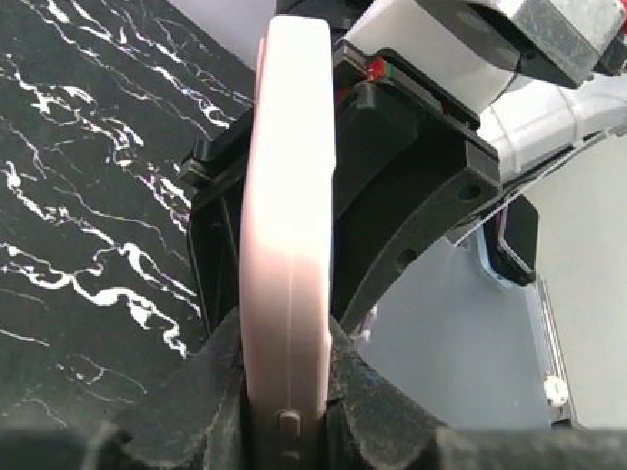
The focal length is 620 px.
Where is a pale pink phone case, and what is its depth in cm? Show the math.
Position in the image: (289, 170)
Endpoints: (239, 296), (329, 298)
Apparent size = sqrt((329 - 239)^2 + (298 - 296)^2) = 90 px
Physical size: about 1.2 cm
Depth = focal length * physical size / apparent size = 620 * 1.2 / 90 = 8.3 cm
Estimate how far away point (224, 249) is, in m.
0.231
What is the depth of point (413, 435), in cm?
7.5
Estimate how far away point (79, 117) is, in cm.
49.9
